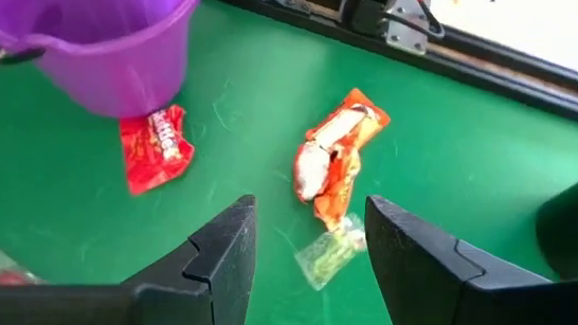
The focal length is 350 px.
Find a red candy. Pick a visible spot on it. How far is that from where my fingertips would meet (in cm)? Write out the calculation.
Where the fingertips would meet: pixel (320, 215), depth ~ 10.9 cm
Red candy: pixel (158, 149), depth ~ 32.3 cm
Ahead = object depth - fingertip depth = 32.3 - 10.9 = 21.4 cm
Right of the fingertips ~ -13.2 cm
Down from the fingertips ~ -2.5 cm
Distance = sqrt(ahead**2 + right**2 + down**2) = sqrt(21.4**2 + (-13.2)**2 + (-2.5)**2) = 25.3 cm
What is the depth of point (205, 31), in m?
0.413
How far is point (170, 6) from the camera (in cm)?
33.5
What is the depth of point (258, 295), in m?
0.292
